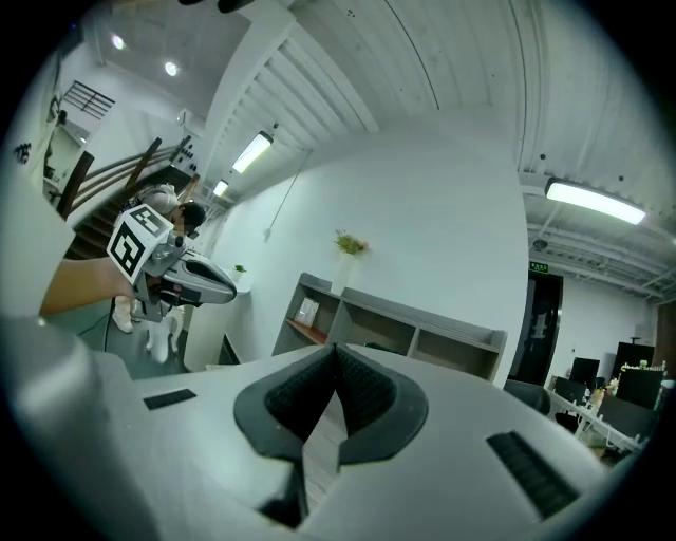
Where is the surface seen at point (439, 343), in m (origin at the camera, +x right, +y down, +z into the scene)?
(0.390, 0.292, 0.519)

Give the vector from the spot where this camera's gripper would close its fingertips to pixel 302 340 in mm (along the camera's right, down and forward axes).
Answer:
(-208, 388, 799)

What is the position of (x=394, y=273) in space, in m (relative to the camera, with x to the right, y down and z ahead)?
(0.269, 0.025, 0.737)

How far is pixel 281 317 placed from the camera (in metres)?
1.14

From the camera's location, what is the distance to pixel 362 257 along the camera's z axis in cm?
87.5

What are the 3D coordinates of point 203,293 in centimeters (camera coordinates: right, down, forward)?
(-17.0, 3.2, 16.5)

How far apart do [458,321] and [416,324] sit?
0.629 ft

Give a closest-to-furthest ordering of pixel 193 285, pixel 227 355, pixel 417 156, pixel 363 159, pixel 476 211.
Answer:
1. pixel 193 285
2. pixel 476 211
3. pixel 417 156
4. pixel 363 159
5. pixel 227 355

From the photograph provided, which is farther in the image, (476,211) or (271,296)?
(271,296)

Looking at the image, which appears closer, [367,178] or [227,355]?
[367,178]

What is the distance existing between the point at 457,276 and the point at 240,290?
1.71m

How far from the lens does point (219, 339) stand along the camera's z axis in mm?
1153

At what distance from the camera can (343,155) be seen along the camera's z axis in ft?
4.59

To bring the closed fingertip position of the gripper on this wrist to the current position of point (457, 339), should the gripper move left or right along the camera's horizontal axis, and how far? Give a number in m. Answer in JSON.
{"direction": "right", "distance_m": 0.417}

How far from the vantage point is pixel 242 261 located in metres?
2.04

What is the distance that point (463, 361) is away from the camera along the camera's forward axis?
1.464 ft

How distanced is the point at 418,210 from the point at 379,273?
39.1 cm

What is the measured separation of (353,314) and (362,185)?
2.936ft

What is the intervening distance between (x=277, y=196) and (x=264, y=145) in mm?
688

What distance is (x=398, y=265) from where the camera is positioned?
736mm

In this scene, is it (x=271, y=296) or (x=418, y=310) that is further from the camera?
(x=271, y=296)

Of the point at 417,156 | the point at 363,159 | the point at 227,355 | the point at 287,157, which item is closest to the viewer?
the point at 417,156

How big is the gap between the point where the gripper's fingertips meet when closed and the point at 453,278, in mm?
670

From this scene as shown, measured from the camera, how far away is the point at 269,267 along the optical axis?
1493 mm

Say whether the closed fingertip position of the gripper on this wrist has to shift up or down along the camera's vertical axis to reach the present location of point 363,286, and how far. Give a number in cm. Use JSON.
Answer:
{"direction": "down", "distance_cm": 4.4}

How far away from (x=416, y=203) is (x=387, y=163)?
1.558 ft

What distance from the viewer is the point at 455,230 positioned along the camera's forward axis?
618 millimetres
